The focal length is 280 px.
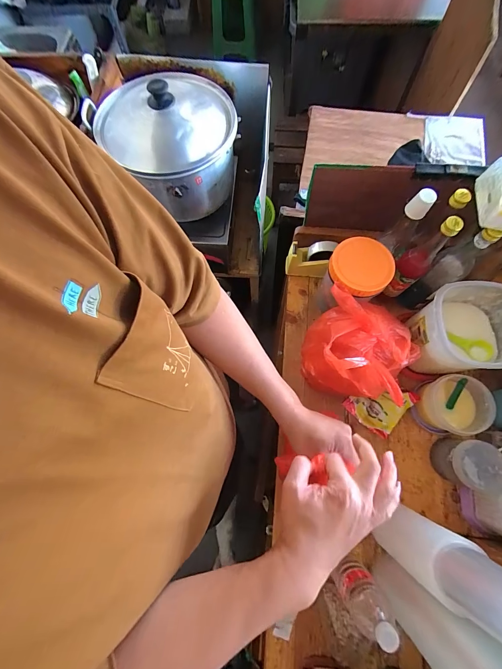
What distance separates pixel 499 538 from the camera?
1.791 feet

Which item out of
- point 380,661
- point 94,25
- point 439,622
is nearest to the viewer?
point 439,622

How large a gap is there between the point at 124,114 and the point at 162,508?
78.0 centimetres

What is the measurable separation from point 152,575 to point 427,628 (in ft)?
1.46

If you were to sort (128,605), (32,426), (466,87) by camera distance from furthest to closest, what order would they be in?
(466,87)
(128,605)
(32,426)

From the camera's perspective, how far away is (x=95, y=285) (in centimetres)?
20.3

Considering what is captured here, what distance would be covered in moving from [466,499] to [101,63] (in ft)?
4.66

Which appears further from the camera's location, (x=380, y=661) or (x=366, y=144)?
(x=366, y=144)

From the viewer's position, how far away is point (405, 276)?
602mm

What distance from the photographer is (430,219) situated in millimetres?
578

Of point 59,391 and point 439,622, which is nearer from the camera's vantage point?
point 59,391

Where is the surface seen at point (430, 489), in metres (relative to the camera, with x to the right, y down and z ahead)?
(0.386, 0.334, 0.611)

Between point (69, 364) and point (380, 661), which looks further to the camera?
point (380, 661)

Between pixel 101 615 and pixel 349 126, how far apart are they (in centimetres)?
134.0

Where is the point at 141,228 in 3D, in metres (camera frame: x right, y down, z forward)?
(-0.098, -0.095, 0.256)

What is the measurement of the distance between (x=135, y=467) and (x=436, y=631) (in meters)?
0.51

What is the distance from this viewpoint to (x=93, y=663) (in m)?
0.20

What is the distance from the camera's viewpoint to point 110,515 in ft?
0.73

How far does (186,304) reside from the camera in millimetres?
361

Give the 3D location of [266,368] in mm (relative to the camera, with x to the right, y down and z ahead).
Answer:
(22, 50, 409)

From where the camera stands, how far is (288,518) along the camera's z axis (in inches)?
11.72

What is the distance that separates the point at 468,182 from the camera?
51.4 centimetres

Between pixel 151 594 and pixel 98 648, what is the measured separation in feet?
0.21
